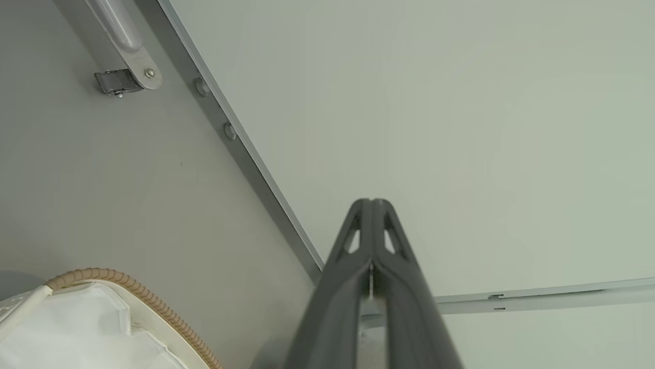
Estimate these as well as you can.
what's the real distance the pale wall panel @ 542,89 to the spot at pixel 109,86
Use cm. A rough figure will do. 65 centimeters
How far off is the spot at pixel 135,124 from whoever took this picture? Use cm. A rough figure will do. 59 centimeters
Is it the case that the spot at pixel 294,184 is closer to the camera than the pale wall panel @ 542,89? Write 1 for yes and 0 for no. 0
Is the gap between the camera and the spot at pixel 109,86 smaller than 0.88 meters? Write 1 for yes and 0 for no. 1
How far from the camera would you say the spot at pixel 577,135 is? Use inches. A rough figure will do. 21 inches
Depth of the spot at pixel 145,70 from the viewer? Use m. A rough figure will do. 0.54 meters
